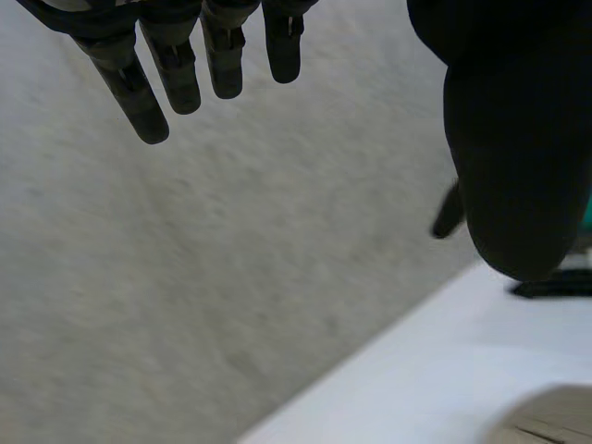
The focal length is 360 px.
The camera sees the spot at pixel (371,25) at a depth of 92.0 cm.
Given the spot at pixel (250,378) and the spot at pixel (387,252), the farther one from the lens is the spot at pixel (387,252).
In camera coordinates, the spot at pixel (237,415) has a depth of 58.6 cm.
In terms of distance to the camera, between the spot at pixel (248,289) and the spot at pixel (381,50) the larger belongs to the spot at pixel (381,50).
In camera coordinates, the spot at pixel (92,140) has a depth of 59.5 cm.
